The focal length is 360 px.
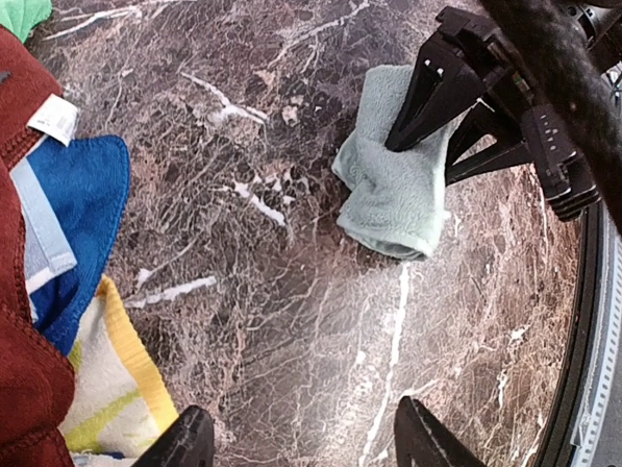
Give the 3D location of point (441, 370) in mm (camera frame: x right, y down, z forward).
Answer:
(93, 97, 230)

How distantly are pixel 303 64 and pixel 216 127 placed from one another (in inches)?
3.58

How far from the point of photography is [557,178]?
120 mm

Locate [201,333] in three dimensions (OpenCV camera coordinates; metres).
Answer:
(-0.061, 0.056, 0.188)

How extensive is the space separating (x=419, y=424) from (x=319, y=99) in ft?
0.75

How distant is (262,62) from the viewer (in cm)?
24.4

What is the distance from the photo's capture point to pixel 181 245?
19.6cm

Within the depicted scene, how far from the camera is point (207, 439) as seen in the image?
0.236 ft

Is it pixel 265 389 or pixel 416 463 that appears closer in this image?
pixel 416 463

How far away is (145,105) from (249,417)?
0.20 meters

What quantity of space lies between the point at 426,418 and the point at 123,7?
321 millimetres

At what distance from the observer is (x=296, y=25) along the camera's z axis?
0.27 metres

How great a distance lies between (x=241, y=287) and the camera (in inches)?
7.95

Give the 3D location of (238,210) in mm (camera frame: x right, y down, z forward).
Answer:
(-44, -14, 212)

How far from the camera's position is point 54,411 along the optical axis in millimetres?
115

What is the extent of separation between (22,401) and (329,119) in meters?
0.25

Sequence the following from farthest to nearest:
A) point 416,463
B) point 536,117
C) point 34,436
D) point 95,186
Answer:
point 95,186 > point 536,117 > point 34,436 > point 416,463

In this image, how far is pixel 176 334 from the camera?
0.18 metres

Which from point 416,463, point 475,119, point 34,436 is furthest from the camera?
point 475,119

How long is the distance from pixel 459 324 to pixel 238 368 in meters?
0.16

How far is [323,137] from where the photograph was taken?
0.800ft

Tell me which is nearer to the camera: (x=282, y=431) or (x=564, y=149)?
(x=564, y=149)

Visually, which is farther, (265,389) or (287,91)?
(287,91)
